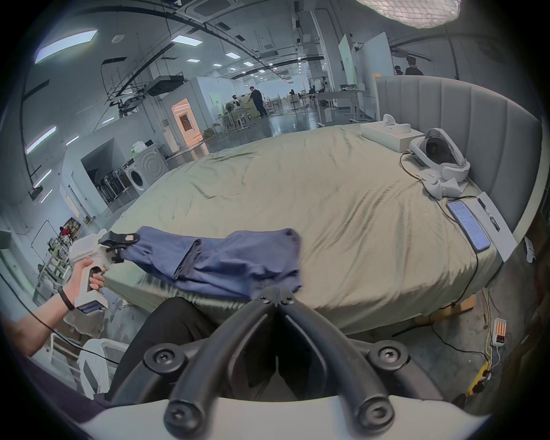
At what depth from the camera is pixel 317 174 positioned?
513 mm

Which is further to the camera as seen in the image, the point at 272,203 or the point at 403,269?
the point at 272,203

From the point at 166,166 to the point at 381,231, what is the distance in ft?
11.01

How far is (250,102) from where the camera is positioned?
221.50 inches

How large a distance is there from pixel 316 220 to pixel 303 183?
16.7cm

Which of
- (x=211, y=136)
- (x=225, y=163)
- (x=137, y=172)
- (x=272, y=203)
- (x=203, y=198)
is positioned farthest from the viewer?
(x=211, y=136)

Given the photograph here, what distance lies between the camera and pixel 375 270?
9.31 inches

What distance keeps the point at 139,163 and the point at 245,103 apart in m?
5.47

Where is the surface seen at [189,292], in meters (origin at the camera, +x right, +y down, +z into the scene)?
(-0.181, 0.153, 0.293)

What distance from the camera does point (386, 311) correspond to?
20.8 centimetres

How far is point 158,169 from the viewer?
2.37m

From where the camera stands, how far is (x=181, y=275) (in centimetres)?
28.7

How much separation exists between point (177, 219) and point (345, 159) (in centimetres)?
65.7

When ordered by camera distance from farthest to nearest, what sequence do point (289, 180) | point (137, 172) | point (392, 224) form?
1. point (137, 172)
2. point (289, 180)
3. point (392, 224)

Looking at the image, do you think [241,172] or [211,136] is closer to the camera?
[241,172]

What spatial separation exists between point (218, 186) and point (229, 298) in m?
0.48

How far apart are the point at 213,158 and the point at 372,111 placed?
3.66m

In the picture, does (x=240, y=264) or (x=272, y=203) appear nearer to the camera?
(x=240, y=264)

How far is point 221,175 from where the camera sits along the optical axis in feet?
2.37

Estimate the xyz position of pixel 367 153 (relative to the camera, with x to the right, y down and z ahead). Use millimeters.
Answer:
(375, -272, 558)

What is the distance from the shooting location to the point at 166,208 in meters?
0.64

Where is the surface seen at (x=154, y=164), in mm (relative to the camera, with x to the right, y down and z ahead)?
(-2131, -987, 2278)

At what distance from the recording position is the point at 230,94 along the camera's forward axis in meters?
5.81
